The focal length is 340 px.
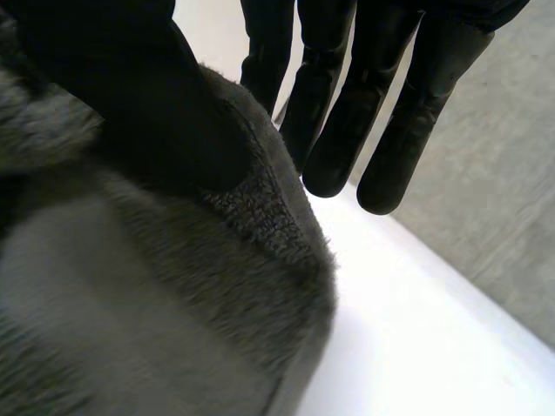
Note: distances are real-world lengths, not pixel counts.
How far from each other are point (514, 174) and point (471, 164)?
0.059m

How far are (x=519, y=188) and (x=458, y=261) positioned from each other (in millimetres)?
136

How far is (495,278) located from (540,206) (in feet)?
0.382

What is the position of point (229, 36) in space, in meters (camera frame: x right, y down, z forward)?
(-0.098, -0.352, 0.696)

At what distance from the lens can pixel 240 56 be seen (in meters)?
0.720

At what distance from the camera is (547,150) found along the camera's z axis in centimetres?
46.8

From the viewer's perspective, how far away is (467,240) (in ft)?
1.724

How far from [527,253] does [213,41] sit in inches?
25.68

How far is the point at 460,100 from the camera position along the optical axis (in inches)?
21.77

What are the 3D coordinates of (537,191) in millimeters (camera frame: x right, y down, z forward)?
(358, -23, 472)

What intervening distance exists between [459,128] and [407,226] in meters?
0.181

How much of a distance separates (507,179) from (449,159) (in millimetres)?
90

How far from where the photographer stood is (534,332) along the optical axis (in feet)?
1.480

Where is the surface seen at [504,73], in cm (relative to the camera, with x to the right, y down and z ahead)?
(34.2, -20.3, 51.4)

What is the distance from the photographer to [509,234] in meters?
0.488

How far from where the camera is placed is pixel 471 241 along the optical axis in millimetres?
520

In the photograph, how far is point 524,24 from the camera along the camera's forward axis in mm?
502

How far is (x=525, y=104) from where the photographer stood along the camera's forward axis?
0.492 m
